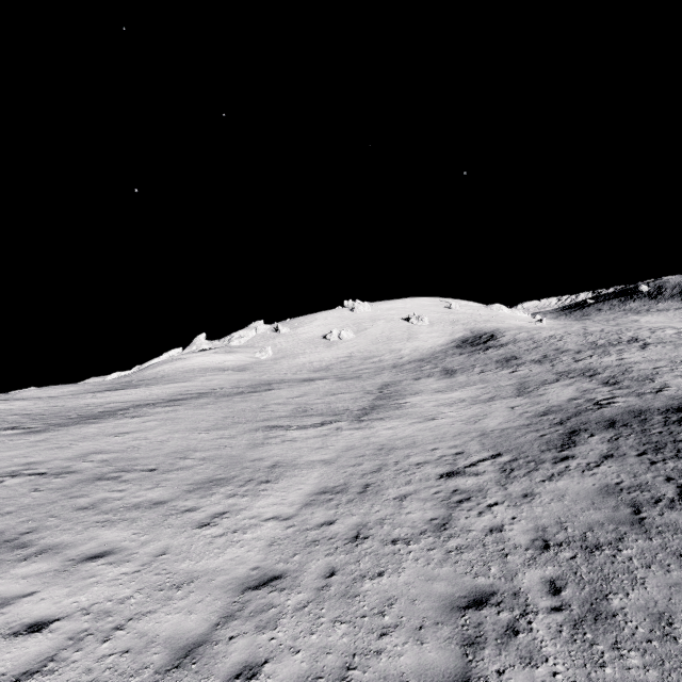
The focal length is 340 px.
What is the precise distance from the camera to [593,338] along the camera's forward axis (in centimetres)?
4169

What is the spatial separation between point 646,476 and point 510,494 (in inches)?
145

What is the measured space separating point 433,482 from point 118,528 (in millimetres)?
9092

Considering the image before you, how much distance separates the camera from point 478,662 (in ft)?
15.8

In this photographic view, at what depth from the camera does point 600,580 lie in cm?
605

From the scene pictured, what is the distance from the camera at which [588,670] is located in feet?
14.9

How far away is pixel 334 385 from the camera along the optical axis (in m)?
35.3

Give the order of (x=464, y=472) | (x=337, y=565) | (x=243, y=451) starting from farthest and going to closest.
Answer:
(x=243, y=451) → (x=464, y=472) → (x=337, y=565)

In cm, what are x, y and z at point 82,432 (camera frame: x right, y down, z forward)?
(-1453, 512, 1917)

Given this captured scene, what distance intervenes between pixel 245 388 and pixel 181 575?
1148 inches

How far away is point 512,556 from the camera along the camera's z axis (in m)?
7.00

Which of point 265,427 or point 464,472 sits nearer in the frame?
point 464,472

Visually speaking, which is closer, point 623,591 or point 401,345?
point 623,591

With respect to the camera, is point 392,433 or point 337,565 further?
point 392,433

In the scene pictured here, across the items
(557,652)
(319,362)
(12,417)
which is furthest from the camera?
(319,362)

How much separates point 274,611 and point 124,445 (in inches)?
532

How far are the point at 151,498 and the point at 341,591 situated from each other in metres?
7.43

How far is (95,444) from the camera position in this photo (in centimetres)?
1653

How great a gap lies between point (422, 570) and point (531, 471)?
5929 millimetres

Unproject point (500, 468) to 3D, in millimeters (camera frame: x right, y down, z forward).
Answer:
(5329, 4260, 11406)

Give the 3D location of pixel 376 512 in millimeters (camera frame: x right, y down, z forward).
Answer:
(980, 4694, 9359)

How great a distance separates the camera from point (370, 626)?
5.64m

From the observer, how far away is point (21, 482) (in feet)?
40.2
